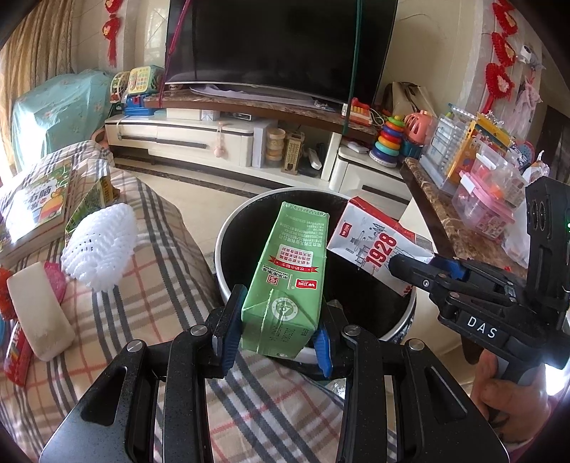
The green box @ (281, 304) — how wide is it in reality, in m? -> I'd estimate 0.032 m.
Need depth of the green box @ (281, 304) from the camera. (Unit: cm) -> About 8.8 cm.
